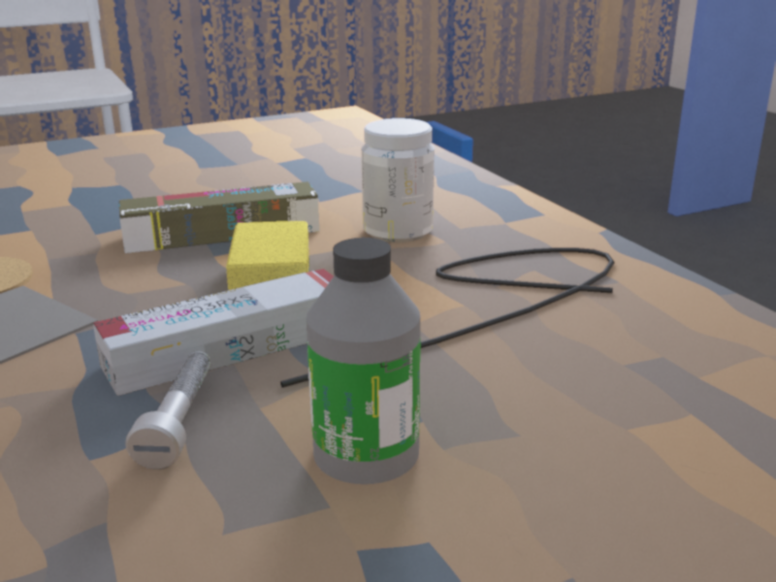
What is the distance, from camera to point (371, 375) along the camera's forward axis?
43.3 cm

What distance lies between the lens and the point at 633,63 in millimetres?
4373

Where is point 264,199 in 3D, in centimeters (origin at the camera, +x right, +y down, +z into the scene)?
(-11.4, -8.5, 78.4)

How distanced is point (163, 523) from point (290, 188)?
436 mm

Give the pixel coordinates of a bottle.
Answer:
(364, 369)

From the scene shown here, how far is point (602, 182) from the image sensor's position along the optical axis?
3010mm

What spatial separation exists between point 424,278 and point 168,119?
9.811 ft

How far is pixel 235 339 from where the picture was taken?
0.57 metres

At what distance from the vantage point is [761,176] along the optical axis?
3.07 m

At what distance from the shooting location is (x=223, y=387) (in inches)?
21.84

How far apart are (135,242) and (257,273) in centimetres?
17.3

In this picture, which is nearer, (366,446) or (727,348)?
(366,446)

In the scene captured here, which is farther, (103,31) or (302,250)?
(103,31)

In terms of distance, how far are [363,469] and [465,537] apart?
0.07 metres

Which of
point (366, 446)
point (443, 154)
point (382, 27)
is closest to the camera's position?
point (366, 446)

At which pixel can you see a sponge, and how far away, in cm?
(267, 252), 66.8 cm

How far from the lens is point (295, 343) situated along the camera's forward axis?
60.2 cm

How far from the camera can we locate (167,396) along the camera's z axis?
1.655 feet

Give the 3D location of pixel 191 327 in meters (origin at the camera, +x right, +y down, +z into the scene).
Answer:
(-0.129, 0.024, 0.557)
